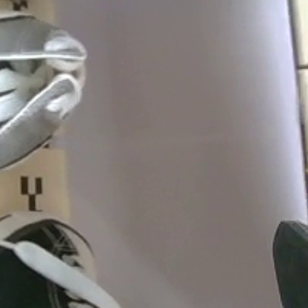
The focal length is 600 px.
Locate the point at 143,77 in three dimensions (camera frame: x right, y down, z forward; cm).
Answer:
(-1.0, -6.5, 51.3)

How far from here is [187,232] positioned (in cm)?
49.1

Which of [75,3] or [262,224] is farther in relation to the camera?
[75,3]

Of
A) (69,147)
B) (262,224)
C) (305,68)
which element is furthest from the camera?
(69,147)

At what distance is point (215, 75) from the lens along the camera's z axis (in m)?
0.50

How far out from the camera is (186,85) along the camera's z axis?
504 mm

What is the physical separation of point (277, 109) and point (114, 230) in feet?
0.54

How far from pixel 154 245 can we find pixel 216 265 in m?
0.05

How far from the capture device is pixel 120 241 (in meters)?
0.50

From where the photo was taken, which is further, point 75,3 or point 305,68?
point 75,3

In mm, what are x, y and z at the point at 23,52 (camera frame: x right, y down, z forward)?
(-57, -44, 258)

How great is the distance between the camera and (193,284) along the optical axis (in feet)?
1.59

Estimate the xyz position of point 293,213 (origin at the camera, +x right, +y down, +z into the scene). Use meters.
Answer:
(0.108, 0.047, 0.476)

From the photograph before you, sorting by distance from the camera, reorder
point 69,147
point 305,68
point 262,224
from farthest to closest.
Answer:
point 69,147
point 262,224
point 305,68

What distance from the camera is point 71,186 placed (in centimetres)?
51.2

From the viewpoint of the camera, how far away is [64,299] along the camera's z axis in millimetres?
305

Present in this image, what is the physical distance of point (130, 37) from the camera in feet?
1.70

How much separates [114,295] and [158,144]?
13.0cm

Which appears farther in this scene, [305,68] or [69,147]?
[69,147]

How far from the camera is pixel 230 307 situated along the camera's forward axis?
0.48 meters

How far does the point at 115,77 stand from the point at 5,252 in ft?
0.79

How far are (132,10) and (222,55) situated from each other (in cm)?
9.0

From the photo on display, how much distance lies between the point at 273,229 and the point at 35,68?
27.2 cm
